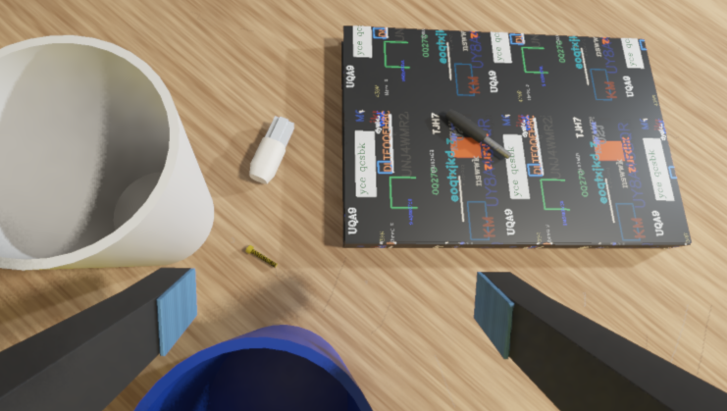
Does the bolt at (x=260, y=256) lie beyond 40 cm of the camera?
no
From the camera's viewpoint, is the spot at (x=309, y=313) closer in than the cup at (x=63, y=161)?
no
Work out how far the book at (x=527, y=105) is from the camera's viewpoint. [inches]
about 9.7 in
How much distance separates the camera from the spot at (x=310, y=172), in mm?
about 236 mm
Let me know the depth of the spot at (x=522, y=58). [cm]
about 25.4 cm
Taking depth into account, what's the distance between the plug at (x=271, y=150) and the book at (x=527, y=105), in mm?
about 154 mm
